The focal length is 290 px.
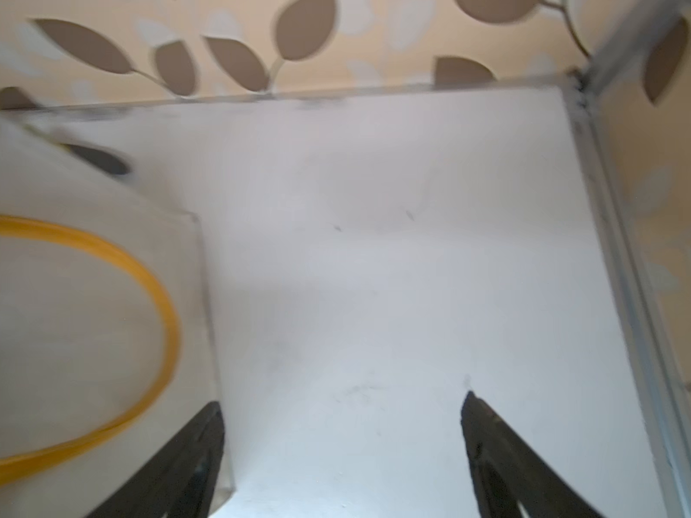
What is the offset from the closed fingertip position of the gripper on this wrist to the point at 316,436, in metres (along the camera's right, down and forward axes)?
(-0.029, 0.130, 0.221)

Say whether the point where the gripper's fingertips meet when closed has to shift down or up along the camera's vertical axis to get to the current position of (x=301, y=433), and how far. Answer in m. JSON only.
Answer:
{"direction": "down", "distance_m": 0.128}

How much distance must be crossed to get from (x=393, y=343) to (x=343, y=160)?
0.816ft

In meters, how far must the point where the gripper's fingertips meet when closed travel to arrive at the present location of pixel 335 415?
0.253

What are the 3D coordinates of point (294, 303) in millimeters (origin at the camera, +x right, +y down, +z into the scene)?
(-64, 52, 363)

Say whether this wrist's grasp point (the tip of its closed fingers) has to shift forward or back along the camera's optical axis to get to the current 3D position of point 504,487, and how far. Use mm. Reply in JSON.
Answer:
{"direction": "back", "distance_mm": 17}

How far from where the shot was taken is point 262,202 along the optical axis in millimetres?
412

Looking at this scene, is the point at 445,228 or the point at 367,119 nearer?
the point at 445,228

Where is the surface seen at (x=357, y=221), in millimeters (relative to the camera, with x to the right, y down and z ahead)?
(16, -48, 394)

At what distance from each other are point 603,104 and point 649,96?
0.070 metres

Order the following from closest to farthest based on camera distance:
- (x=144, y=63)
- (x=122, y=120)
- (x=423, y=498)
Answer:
(x=423, y=498)
(x=144, y=63)
(x=122, y=120)

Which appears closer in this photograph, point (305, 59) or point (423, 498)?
point (423, 498)

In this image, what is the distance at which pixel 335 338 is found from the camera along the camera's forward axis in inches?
13.68

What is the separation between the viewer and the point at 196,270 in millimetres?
383

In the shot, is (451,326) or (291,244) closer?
(451,326)

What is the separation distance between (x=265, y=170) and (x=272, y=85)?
0.153 m

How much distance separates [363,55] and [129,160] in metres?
0.401

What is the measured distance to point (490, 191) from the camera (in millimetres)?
397

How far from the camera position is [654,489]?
29.1cm

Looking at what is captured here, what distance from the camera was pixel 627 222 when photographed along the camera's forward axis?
0.365 m

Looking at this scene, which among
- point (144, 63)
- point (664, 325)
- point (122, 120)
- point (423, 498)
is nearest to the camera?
point (423, 498)

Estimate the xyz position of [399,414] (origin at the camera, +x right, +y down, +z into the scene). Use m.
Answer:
(0.058, 0.157, 0.319)

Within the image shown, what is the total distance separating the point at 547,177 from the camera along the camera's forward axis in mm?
399

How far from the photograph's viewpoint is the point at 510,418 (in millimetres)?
313

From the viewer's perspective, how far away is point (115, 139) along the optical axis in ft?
1.530

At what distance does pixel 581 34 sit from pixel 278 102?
0.443 meters

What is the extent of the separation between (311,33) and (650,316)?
21.16 inches
